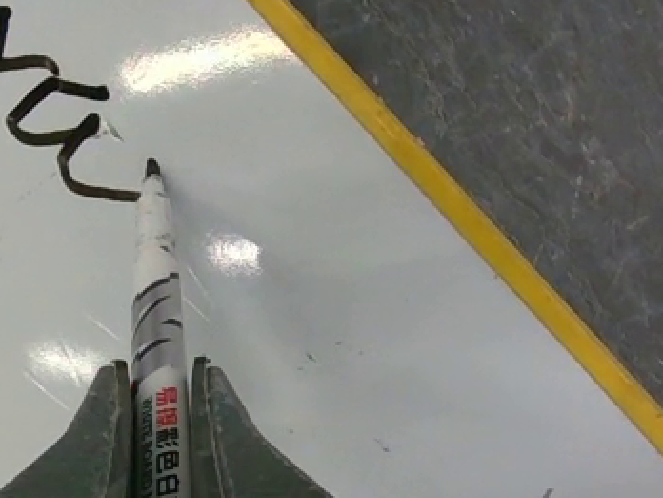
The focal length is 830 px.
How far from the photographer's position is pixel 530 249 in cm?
40.3

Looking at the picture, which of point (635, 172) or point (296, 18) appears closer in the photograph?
point (296, 18)

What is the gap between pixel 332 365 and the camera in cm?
19.0

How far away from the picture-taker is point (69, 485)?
85 mm

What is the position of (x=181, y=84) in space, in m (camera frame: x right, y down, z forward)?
(-0.034, -0.037, 0.183)

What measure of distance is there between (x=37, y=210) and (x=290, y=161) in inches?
2.55

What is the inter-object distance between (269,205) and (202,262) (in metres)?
0.021

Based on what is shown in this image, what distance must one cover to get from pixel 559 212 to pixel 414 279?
0.244 meters

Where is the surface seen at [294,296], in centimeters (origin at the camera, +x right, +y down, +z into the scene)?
(-0.9, 1.1, 18.7)

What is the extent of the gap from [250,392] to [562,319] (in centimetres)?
7.0

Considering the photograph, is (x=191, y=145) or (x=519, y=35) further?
(x=519, y=35)

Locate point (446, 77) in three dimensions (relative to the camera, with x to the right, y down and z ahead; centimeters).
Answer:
(5.2, -8.0, 40.9)

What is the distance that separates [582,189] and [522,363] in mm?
249

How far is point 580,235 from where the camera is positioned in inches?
16.20

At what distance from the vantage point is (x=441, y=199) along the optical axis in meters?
0.181

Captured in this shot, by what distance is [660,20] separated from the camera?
44.4 centimetres

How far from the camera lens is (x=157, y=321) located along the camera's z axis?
0.448 ft

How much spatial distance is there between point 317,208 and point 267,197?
1.1 cm

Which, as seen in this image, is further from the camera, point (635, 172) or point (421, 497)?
point (635, 172)

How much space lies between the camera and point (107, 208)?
0.192 meters

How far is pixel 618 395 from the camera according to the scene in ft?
0.602
